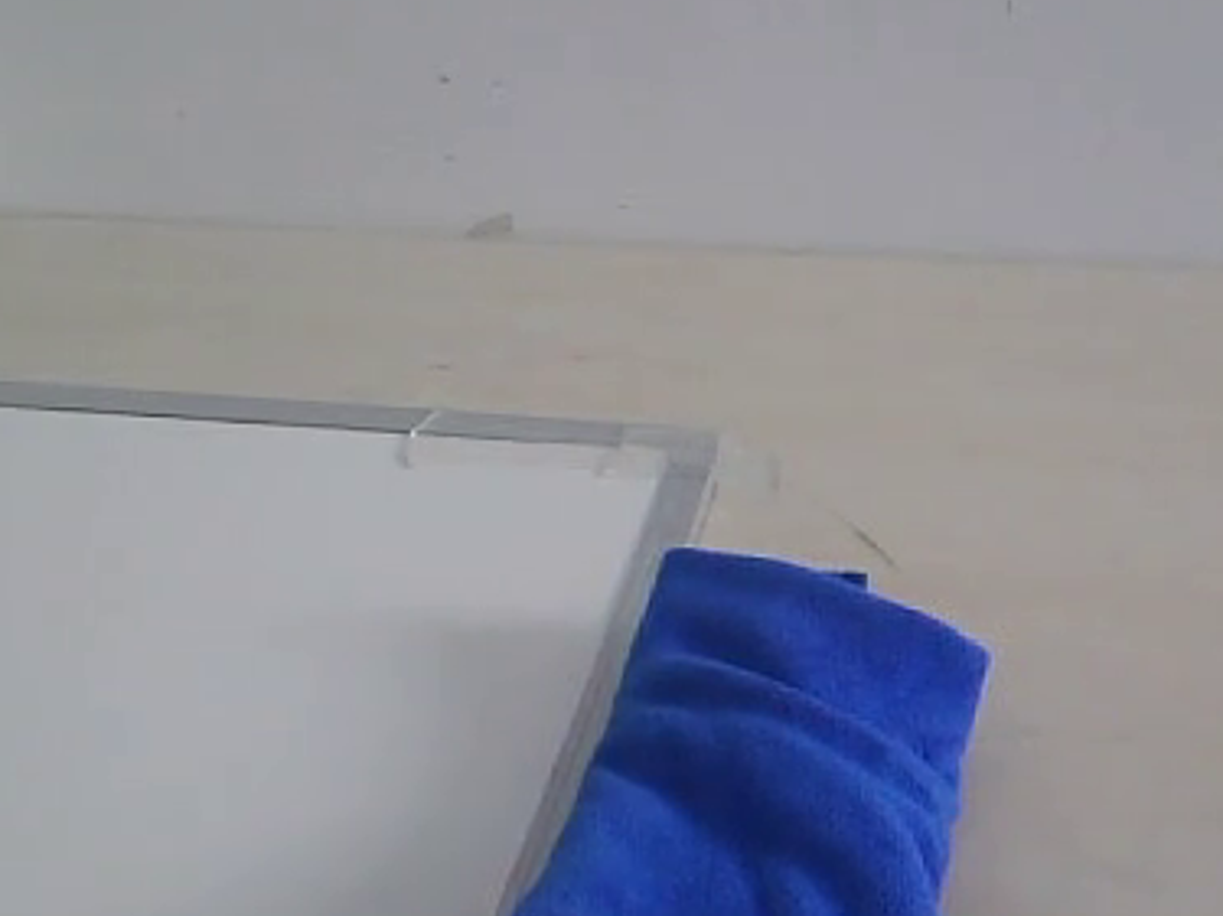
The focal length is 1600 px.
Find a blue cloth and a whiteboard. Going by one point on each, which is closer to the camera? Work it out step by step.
Blue cloth: pixel (768, 793), depth ≈ 34.9 cm
Whiteboard: pixel (154, 735), depth ≈ 41.5 cm
Depths: 34.9 < 41.5
Closer to the camera: blue cloth
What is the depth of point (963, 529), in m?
0.49
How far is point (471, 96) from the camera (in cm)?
65.5
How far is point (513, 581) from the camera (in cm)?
47.1
